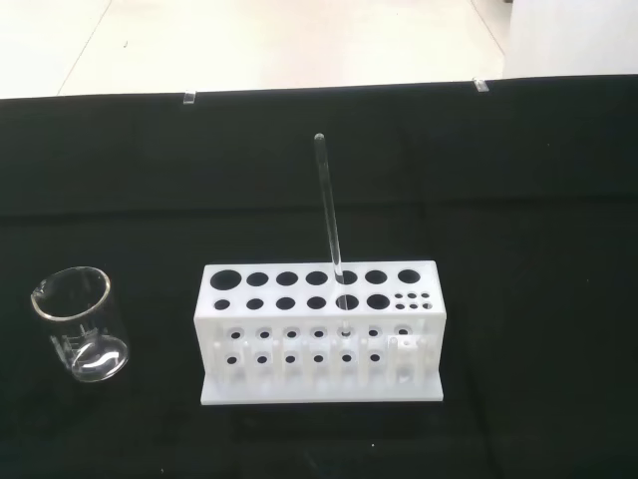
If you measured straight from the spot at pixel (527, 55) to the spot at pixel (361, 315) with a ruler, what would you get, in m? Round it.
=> 1.43
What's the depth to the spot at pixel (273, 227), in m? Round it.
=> 0.78
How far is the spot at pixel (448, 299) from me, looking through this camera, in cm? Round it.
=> 68
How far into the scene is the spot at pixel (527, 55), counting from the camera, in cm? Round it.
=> 173
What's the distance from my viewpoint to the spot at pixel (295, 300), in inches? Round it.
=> 22
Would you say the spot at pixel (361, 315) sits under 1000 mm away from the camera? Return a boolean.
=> true
